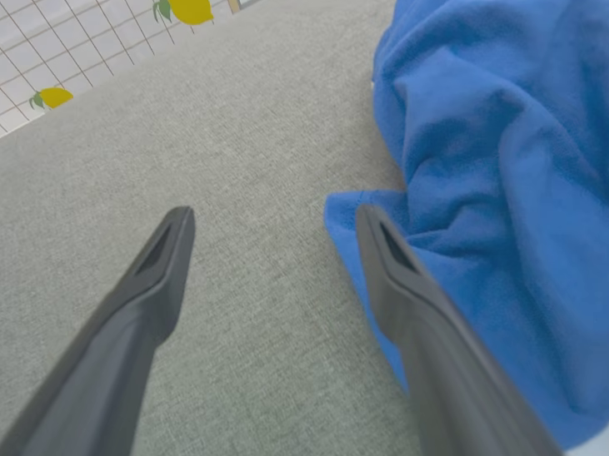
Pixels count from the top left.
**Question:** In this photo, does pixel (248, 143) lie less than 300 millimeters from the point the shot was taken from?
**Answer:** Yes

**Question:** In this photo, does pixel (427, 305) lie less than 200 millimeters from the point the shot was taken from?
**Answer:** Yes

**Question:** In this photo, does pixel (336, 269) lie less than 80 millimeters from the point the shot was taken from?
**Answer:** No

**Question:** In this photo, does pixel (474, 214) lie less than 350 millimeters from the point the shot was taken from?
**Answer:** Yes

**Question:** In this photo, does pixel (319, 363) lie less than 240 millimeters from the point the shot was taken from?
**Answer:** Yes

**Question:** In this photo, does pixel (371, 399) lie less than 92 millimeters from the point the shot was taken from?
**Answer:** No

